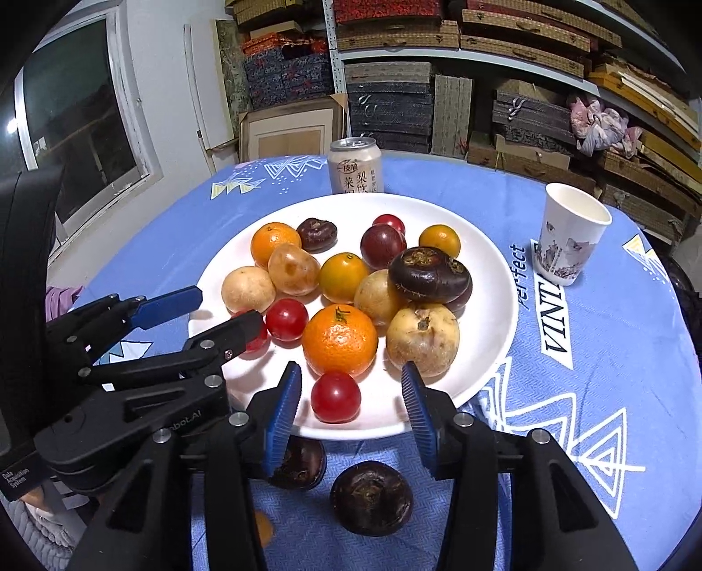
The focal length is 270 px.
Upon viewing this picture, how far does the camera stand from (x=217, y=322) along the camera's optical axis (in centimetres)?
19.8

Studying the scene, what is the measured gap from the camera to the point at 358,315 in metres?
0.157

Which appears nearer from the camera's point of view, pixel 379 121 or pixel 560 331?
pixel 560 331

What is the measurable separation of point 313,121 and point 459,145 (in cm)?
68.1

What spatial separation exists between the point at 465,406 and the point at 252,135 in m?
1.558

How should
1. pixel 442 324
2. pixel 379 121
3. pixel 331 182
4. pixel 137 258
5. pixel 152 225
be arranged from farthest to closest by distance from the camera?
pixel 379 121 → pixel 152 225 → pixel 137 258 → pixel 331 182 → pixel 442 324

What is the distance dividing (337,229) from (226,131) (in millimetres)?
1468

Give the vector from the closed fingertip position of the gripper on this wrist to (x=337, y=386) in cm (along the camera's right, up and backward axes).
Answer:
(-0.9, -0.7, -0.3)

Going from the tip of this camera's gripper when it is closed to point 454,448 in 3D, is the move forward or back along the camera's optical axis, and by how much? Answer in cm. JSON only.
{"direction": "back", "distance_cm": 6.3}

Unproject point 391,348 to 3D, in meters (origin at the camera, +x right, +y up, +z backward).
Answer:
(0.022, -0.028, -0.153)

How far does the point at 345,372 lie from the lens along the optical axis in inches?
5.98

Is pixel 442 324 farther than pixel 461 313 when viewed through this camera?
No

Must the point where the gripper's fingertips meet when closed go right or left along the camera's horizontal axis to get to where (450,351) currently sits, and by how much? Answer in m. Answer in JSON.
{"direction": "right", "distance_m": 0.054}

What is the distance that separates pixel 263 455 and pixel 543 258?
0.277 metres

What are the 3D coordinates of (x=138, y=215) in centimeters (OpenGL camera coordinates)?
(-103.3, 41.1, -95.6)

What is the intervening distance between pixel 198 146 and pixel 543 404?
161.5 centimetres

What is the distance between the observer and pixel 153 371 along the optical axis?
0.277 ft

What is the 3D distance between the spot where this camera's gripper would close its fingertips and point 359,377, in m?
0.042

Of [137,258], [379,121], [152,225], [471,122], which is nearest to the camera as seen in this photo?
[137,258]

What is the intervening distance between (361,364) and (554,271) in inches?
8.27

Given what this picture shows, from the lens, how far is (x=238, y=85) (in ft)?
3.600

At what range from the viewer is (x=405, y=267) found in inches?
5.94

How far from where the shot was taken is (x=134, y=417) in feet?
0.214

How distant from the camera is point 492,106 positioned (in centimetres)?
86.1

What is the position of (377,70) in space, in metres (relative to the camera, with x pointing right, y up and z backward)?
(0.112, 1.017, -0.878)

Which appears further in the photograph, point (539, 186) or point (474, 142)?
point (474, 142)

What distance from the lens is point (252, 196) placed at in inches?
15.97
